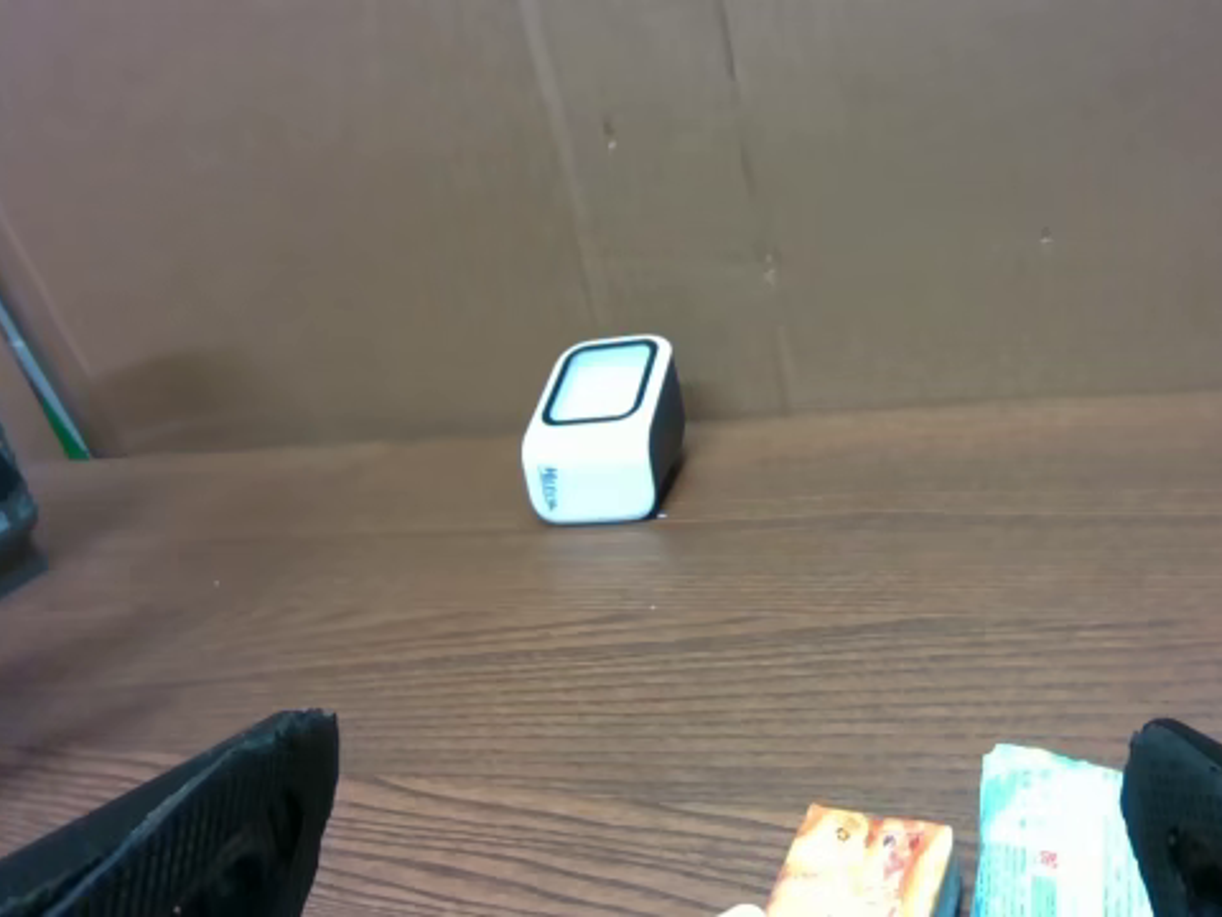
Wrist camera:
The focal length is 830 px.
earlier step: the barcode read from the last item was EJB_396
- I'd like to know the width of the scanner near x=604, y=426. [centimetres]
- 10.8 cm
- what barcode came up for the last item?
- it was EJB_396
- Distance of the orange packet near x=869, y=859 from the lens, in centimetres?
- 26.0 cm
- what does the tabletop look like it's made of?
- wood, or a wood-look laminate
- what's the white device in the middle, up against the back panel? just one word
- scanner
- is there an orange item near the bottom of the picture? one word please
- yes
